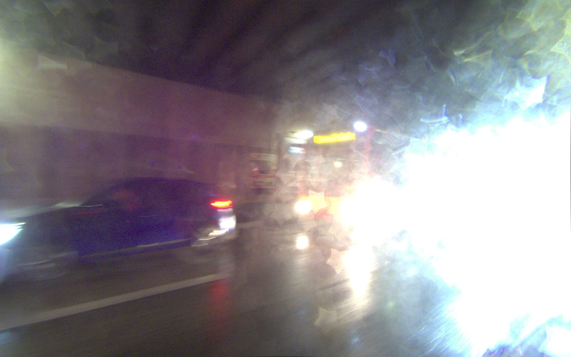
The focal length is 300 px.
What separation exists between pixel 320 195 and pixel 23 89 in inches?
346

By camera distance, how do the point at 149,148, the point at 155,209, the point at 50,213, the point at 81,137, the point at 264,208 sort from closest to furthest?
the point at 50,213
the point at 155,209
the point at 81,137
the point at 149,148
the point at 264,208

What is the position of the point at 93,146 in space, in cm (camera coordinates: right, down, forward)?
(-588, -85, 923)

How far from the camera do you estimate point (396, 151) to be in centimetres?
865

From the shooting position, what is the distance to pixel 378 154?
7.68 m

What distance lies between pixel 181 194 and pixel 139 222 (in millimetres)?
878

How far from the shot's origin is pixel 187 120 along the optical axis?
1106cm

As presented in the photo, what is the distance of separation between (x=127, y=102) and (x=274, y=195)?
6.87 meters

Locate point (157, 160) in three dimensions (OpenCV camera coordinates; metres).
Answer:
(-4.39, -0.49, 10.41)

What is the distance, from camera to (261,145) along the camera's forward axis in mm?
13092

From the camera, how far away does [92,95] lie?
30.1 ft

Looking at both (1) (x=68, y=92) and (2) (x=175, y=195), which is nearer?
(2) (x=175, y=195)

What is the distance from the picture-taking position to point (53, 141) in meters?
8.62

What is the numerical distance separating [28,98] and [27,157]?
160 centimetres

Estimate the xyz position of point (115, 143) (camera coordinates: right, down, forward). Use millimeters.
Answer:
(-5423, -982, 9636)

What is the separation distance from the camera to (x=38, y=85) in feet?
27.5

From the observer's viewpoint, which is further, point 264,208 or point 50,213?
point 264,208

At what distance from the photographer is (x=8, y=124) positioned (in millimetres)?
8030

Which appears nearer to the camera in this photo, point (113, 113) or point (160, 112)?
point (113, 113)

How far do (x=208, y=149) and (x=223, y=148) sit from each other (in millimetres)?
617

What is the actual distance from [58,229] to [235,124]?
8.65 metres

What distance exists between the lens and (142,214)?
4906 mm

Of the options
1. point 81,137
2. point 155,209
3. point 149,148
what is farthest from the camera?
point 149,148
